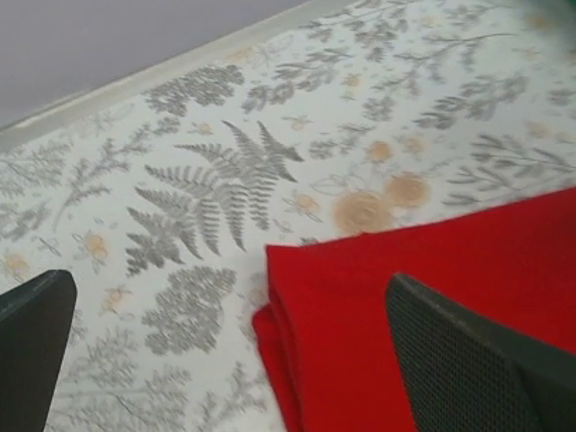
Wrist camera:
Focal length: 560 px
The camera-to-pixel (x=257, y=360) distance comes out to 36cm.
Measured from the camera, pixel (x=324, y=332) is 35cm away.
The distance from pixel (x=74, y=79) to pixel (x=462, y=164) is 32cm.
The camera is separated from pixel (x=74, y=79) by 45cm.
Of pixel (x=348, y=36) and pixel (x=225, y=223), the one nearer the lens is pixel (x=225, y=223).
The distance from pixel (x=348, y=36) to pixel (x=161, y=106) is 17cm.
